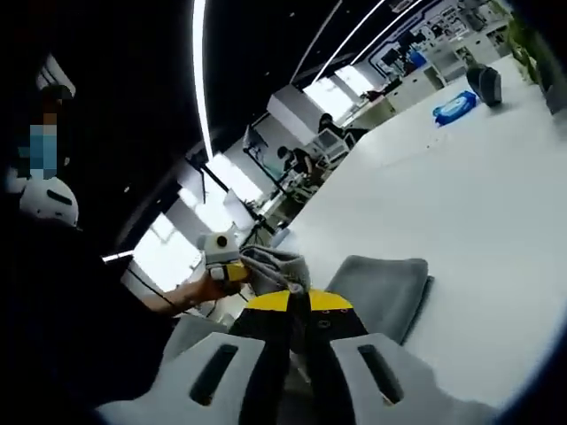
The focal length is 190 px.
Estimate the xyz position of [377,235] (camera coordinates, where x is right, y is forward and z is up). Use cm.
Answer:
(16.9, 34.5, -5.9)

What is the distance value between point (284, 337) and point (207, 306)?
15.528 ft

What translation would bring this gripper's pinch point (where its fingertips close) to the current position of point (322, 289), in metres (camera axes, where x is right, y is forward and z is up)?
(0.047, 0.228, -0.114)

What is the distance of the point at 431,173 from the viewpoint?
32.6cm

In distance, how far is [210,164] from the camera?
178.81 inches

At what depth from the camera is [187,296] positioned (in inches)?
13.23

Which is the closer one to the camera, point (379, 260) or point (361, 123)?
point (379, 260)

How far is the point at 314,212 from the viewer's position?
31.23 inches

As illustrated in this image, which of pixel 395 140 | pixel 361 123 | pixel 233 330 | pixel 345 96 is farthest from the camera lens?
pixel 345 96

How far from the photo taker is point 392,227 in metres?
0.328

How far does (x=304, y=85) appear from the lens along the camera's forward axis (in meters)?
4.932

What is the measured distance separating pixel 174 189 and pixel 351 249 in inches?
196.34

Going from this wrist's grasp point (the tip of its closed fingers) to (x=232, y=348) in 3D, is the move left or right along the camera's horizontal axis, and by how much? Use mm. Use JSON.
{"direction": "left", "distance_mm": 33}

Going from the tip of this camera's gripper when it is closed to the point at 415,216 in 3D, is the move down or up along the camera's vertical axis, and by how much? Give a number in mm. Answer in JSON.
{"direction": "up", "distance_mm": 37}

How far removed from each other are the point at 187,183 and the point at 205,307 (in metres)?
3.828

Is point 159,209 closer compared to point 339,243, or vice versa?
point 339,243

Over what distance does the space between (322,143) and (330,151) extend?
0.196 m

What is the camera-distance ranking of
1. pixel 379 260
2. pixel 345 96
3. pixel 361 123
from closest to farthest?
1. pixel 379 260
2. pixel 361 123
3. pixel 345 96

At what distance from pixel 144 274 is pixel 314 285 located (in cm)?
553.5

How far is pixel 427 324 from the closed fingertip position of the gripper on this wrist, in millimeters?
158

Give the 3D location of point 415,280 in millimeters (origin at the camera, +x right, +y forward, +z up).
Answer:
(148, 178, -89)

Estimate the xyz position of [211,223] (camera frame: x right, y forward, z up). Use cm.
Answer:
(-207.5, 440.7, -43.2)

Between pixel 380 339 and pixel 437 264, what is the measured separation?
0.690 feet

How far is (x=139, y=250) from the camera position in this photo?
3.724 meters

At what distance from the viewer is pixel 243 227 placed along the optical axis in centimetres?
118.0

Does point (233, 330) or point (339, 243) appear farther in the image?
point (339, 243)

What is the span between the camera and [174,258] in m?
4.048
